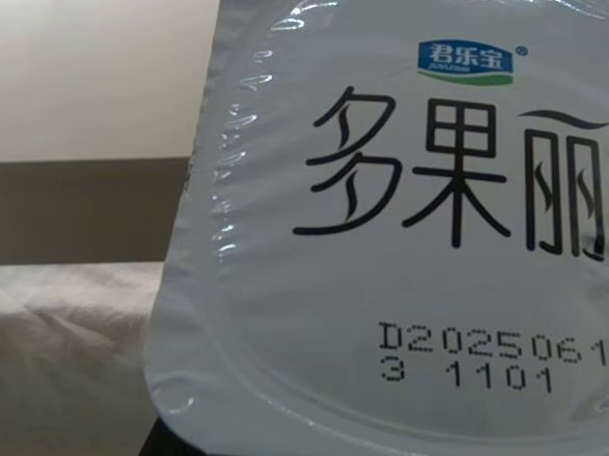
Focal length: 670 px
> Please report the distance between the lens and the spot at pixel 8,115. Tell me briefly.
From the viewpoint of this photo, the spot at pixel 8,115 is 0.450 m away.
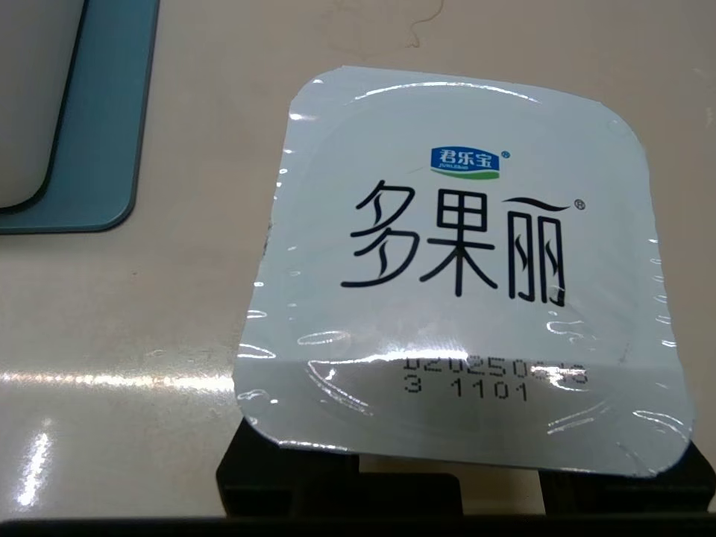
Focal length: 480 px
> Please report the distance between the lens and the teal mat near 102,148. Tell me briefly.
From the viewpoint of this photo, the teal mat near 102,148 is 0.164 m away.
